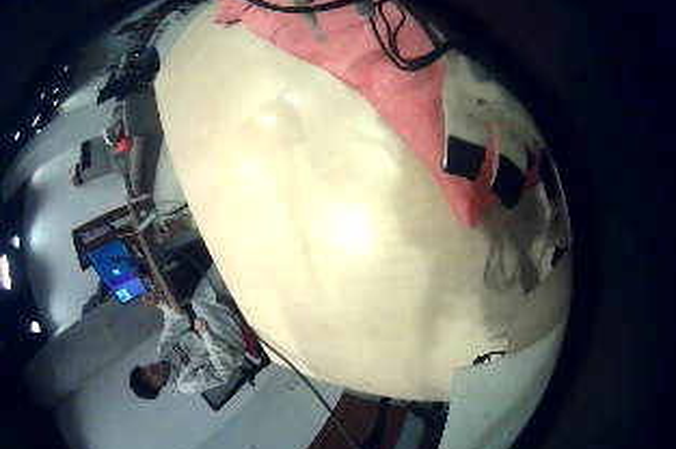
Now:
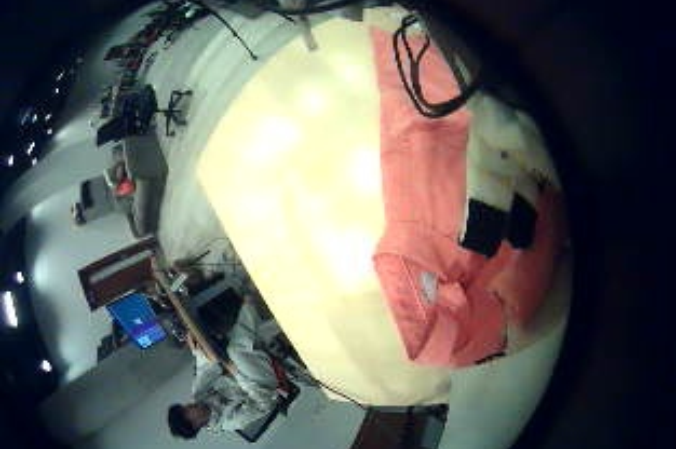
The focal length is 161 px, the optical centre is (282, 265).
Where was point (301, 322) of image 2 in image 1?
[213, 216]
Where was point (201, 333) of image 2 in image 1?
[164, 279]
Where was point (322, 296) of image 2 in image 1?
[224, 151]
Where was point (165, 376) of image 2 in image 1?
[142, 334]
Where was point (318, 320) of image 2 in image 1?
[226, 201]
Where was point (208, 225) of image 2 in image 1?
hidden
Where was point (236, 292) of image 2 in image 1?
hidden
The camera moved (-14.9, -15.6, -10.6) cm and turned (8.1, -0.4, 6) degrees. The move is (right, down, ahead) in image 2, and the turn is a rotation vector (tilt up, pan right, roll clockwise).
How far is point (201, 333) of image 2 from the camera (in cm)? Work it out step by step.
In image 1: (164, 279)
Lens distortion: too large to triangulate
Depth by eye ≈ 85.8 cm
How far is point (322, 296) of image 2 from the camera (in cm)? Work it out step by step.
In image 1: (224, 151)
Lens distortion: too large to triangulate
Depth by eye ≈ 27.7 cm
